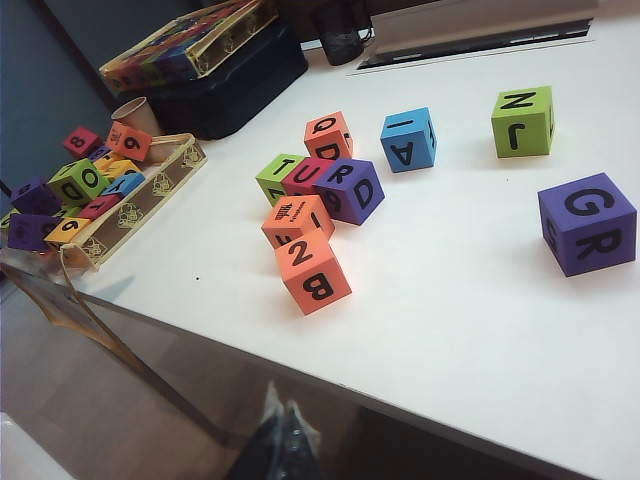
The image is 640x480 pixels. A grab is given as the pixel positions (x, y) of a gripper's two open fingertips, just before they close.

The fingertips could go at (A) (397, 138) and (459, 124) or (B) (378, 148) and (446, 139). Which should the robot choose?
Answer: B

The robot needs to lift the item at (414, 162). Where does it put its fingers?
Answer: [[381, 151], [442, 138]]

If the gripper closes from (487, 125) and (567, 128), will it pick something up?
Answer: Yes

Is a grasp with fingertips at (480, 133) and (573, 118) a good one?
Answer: Yes

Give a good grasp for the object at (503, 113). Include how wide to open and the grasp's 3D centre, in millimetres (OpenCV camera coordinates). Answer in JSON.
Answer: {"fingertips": [[488, 130], [564, 123]], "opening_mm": 74, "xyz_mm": [209, -116, 478]}

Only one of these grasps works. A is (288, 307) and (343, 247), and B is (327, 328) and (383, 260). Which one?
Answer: A

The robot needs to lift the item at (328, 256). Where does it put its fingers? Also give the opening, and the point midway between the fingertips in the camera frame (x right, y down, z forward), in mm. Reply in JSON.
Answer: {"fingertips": [[281, 291], [349, 257]], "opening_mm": 73, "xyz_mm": [-10, 35, 436]}

